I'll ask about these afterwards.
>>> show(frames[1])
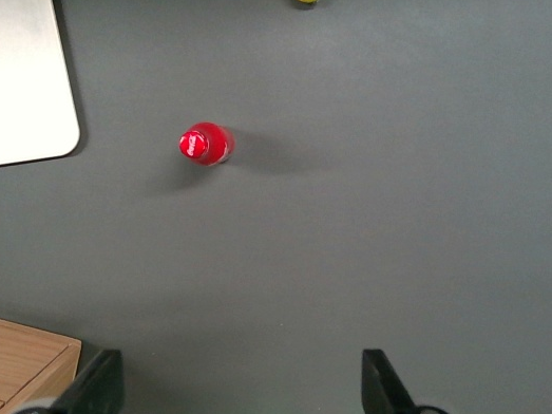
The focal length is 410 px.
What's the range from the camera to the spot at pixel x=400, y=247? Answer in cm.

63.2

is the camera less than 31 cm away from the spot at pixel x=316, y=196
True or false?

false

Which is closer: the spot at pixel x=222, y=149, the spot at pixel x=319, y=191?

spot at pixel x=222, y=149

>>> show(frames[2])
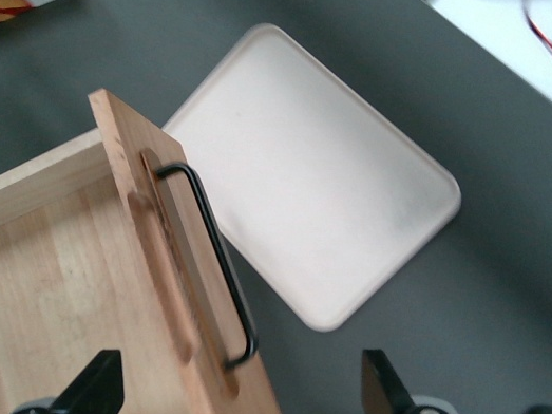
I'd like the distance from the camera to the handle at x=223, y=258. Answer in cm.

29.7

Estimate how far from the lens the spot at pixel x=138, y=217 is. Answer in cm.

22.8

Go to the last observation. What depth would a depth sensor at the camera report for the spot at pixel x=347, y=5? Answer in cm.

59.1

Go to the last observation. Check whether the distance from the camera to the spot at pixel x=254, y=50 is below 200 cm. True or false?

true

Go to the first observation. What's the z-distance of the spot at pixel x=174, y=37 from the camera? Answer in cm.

57.8

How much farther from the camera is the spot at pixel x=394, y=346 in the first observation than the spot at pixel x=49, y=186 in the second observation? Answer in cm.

29.9

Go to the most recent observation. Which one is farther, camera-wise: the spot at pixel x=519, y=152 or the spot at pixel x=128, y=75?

spot at pixel x=128, y=75

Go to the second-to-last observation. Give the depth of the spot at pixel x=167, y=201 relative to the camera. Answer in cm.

60.9

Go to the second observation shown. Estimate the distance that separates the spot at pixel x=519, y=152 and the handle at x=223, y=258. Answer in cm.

43.2

